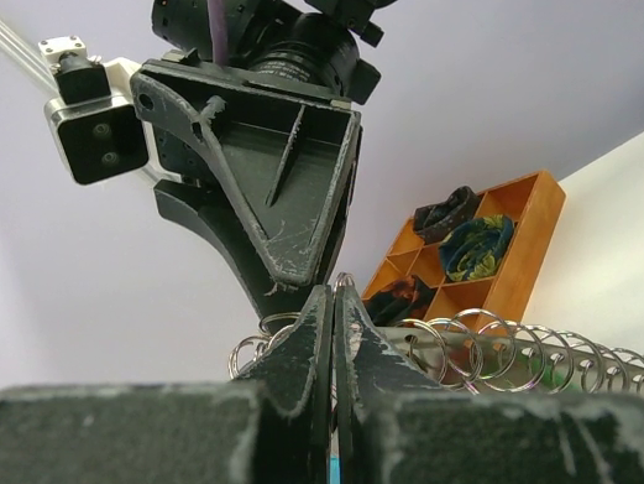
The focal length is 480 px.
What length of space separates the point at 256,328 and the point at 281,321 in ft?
2.240

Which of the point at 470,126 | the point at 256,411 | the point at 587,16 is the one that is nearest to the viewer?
the point at 256,411

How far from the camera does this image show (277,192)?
0.602 ft

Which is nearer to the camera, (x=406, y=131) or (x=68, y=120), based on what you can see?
(x=68, y=120)

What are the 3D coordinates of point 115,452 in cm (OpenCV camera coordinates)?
(-1.3, 1.4, 3.2)

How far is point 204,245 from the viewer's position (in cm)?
86.2

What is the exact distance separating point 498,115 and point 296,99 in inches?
20.99

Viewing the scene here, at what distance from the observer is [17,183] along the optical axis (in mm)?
681

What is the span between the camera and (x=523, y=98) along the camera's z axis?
63.2 centimetres

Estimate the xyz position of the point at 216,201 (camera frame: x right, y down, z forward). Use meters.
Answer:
(-0.051, -0.020, 0.239)

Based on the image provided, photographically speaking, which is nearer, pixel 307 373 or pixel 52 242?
pixel 307 373

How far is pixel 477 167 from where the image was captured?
708 mm

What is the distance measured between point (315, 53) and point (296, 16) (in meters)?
0.039

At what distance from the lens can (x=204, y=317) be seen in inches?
31.18

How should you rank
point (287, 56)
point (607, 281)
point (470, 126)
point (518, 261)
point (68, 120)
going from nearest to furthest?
point (68, 120) < point (287, 56) < point (607, 281) < point (518, 261) < point (470, 126)

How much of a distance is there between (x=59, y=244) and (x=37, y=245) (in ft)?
0.094

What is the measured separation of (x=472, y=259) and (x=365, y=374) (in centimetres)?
51.6

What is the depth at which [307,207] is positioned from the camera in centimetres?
18.1

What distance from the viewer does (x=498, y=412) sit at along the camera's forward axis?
0.106ft

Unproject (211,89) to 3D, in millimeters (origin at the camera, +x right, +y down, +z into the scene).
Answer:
(-46, -64, 203)

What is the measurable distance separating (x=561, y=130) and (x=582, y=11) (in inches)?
6.01

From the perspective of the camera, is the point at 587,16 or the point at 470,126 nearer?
the point at 587,16

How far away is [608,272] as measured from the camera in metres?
0.448
